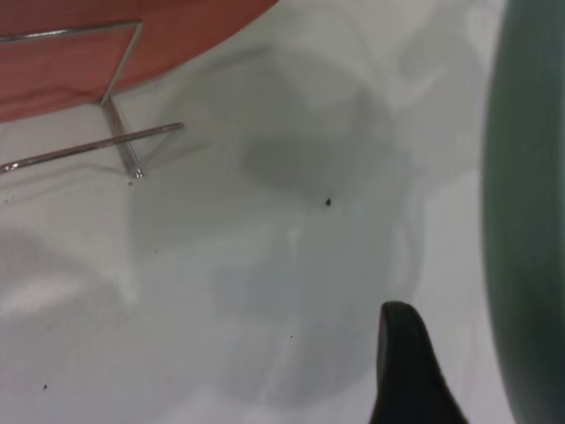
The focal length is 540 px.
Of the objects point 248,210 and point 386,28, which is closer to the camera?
point 248,210

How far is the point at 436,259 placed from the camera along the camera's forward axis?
1.253 feet

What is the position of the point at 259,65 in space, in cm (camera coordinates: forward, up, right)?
(32.3, 9.1, -1.7)

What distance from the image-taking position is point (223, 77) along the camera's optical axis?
0.310m

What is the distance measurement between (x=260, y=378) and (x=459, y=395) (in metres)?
0.159

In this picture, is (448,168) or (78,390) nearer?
(78,390)

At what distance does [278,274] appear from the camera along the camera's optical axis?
31.5cm

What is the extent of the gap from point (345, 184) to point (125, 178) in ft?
0.458

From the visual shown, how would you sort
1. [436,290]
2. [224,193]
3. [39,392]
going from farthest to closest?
[436,290]
[224,193]
[39,392]

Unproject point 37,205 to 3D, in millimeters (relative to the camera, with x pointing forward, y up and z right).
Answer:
(252, 6, -116)

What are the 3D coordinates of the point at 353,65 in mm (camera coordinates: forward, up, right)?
(362, 102, 43)

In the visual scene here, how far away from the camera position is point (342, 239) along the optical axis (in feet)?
1.120

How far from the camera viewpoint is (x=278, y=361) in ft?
1.013

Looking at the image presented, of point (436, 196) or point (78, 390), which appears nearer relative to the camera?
point (78, 390)

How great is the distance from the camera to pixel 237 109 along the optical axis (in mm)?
312

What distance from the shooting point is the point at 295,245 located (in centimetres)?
32.3

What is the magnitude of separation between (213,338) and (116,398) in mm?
56

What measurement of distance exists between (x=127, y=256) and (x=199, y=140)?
75mm

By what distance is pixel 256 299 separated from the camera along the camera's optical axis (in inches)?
12.03

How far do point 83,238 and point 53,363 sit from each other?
0.058 meters

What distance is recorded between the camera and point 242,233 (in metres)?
0.305

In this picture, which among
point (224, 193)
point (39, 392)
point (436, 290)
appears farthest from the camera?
point (436, 290)

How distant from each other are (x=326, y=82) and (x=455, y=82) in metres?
0.121
